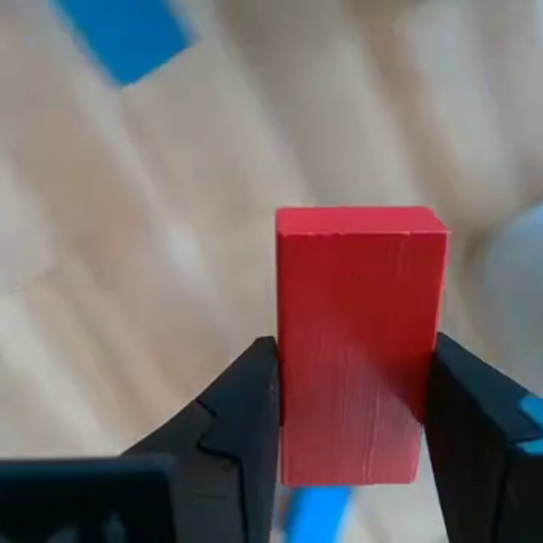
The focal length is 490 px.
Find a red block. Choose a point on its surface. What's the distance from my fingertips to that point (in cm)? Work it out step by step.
Where the fingertips would meet: at (345, 358), depth ≈ 10.9 cm
Red block: at (356, 343), depth ≈ 8.9 cm
Forward = object depth − fingertip depth = 8.9 − 10.9 = -2.0 cm
Right of the fingertips ≈ 0.0 cm
Down from the fingertips ≈ -0.6 cm
Distance = √(forward² + right² + down²) = √((-2.0)² + 0.0² + (-0.6)²) = 2.1 cm
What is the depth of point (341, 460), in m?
0.100
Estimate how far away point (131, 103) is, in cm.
18.1
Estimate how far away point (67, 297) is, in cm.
19.7
